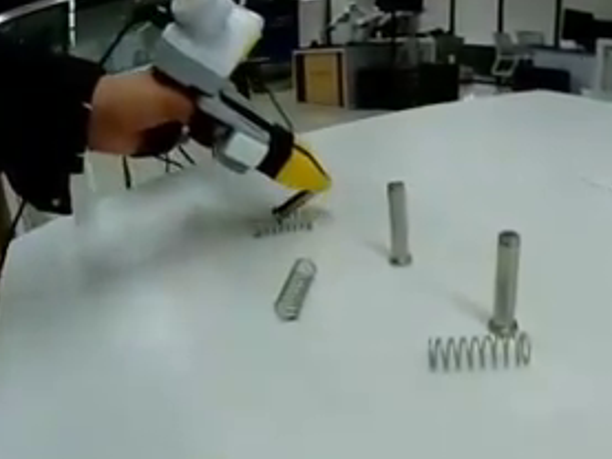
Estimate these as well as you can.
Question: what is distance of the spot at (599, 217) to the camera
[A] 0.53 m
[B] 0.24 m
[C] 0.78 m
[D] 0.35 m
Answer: D

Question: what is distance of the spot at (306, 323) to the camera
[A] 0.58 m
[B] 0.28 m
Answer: B

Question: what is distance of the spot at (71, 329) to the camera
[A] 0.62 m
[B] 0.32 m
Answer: B

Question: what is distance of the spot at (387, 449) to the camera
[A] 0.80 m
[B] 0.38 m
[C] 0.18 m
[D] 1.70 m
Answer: C

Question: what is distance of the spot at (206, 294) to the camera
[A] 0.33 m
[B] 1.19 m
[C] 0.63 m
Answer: A

